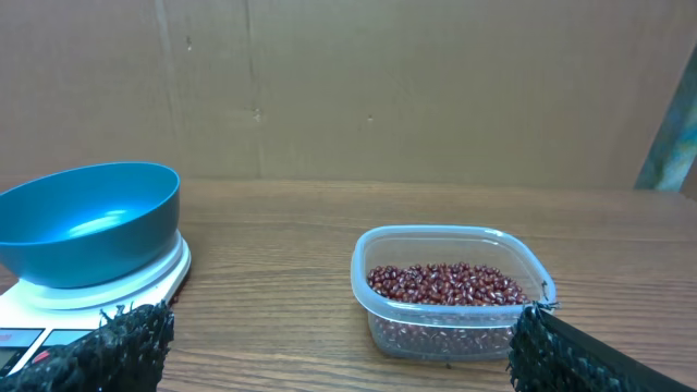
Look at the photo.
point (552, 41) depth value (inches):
20.5
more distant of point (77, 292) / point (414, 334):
point (77, 292)
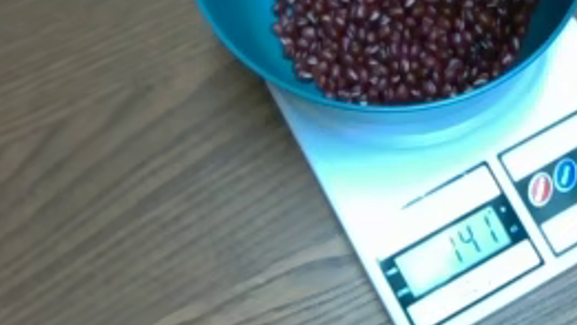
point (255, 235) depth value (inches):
14.4
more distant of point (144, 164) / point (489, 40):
point (144, 164)
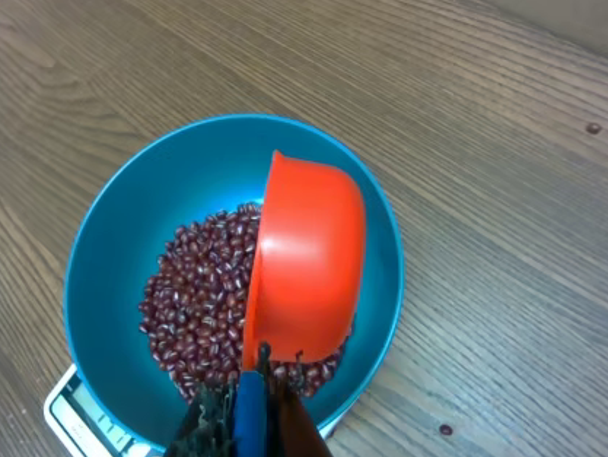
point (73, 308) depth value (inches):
9.0
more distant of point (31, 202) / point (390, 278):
point (31, 202)
